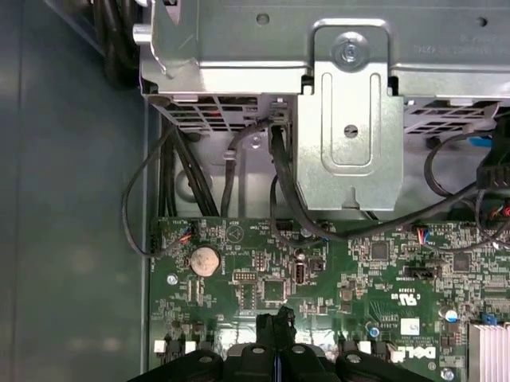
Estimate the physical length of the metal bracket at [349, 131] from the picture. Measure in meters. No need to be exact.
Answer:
0.08 meters.
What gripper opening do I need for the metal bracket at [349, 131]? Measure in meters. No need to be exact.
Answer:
It's about 0.05 meters across.
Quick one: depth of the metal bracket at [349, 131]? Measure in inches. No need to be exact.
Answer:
I'd say 6 inches.
